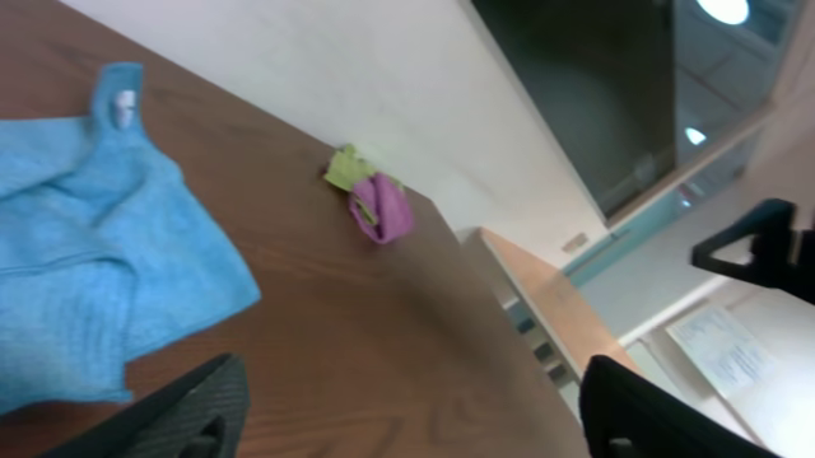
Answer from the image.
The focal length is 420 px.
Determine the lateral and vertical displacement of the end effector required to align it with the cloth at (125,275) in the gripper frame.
left by 19.1 centimeters, down by 7.6 centimeters
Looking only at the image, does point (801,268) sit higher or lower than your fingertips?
higher
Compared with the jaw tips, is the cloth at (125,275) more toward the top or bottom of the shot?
top
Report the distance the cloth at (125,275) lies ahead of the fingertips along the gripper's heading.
16.2 centimeters
